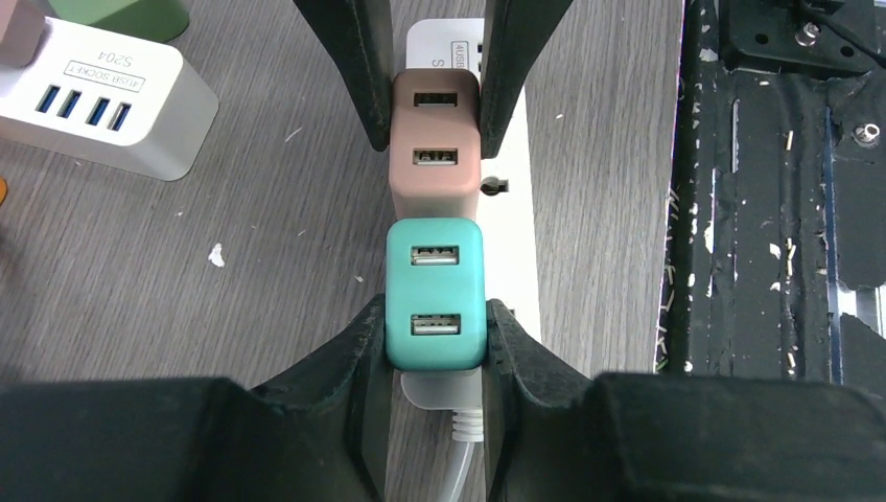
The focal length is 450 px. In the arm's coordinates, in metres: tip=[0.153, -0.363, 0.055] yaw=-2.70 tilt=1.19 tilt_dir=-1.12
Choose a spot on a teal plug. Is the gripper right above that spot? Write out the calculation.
Teal plug: pixel (435, 290)
Spot straight below the gripper: (435, 308)
Error right in the picture ≈ 0.001 m
Error up in the picture ≈ -0.003 m
Picture right, in the arm's axes = (cos(yaw), sin(yaw)) = (cos(-2.70), sin(-2.70)) = (-0.904, -0.427)
Picture up, in the arm's axes = (-sin(yaw), cos(yaw)) = (0.427, -0.904)
Move = error right · picture right + error up · picture up = 0.001 · (-0.904, -0.427) + (-0.003) · (0.427, -0.904) = (-0.002, 0.002) m
Goal = tip + move = (0.153, -0.363) + (-0.002, 0.002) = (0.151, -0.361) m
Length of the move = √((-0.002)² + 0.002²) = 0.003 m
Lined up (within 0.02 m)? 0.003 < 0.02, so yes
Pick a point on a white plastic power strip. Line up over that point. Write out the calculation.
White plastic power strip: pixel (444, 41)
Spot straight below the gripper: (435, 308)
Error right in the picture ≈ 0.002 m
Error up in the picture ≈ 0.113 m
Picture right, in the arm's axes = (cos(yaw), sin(yaw)) = (cos(-2.70), sin(-2.70)) = (-0.904, -0.427)
Picture up, in the arm's axes = (-sin(yaw), cos(yaw)) = (0.427, -0.904)
Move = error right · picture right + error up · picture up = 0.002 · (-0.904, -0.427) + 0.113 · (0.427, -0.904) = (0.046, -0.103) m
Goal = tip + move = (0.153, -0.363) + (0.046, -0.103) = (0.199, -0.466) m
Length of the move = √(0.046² + (-0.103)²) = 0.113 m
Lined up to begin with (within 0.02 m)? 0.113 ≥ 0.02, so no
